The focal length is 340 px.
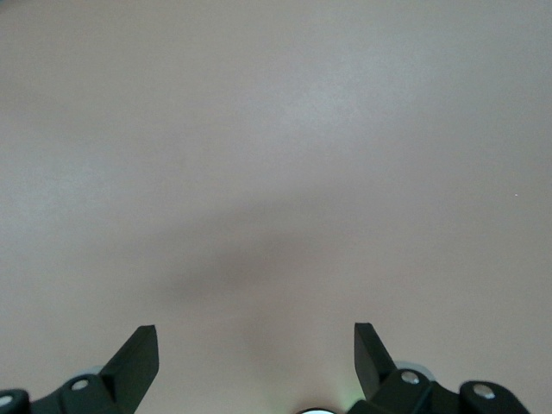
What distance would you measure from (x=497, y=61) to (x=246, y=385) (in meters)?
0.756

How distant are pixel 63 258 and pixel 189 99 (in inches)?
15.87

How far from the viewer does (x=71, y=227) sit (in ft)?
2.139

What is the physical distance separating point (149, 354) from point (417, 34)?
0.623 metres

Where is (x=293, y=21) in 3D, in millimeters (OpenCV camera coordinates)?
(27, -328, 581)

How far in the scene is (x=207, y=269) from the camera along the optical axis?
651 mm

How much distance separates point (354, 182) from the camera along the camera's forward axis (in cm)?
61.2

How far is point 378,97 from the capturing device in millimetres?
586

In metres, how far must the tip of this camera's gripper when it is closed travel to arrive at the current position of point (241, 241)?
0.483

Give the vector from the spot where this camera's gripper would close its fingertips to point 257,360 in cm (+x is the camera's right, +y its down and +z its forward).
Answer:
(-3.1, 25.0, 51.0)

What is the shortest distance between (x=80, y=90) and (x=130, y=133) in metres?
0.123

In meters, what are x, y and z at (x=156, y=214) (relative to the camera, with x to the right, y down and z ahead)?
(-0.234, 0.011, 0.642)

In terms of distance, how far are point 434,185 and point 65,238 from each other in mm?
711

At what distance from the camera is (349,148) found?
60.2cm

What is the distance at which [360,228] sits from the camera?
0.628 m

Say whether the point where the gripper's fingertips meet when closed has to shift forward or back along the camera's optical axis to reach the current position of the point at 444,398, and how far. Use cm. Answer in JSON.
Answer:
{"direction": "back", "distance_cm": 6.3}

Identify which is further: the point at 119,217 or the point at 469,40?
the point at 119,217

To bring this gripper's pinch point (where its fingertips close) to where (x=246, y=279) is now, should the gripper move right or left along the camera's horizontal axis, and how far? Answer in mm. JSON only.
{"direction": "left", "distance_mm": 51}

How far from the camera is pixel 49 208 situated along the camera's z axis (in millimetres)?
648

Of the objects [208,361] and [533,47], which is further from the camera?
[208,361]

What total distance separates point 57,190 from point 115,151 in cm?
14.1

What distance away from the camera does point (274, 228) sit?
0.636 m

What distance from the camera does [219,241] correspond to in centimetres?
64.5

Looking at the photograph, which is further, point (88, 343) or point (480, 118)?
point (88, 343)

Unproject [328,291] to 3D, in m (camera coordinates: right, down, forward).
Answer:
(0.097, 0.160, 0.645)
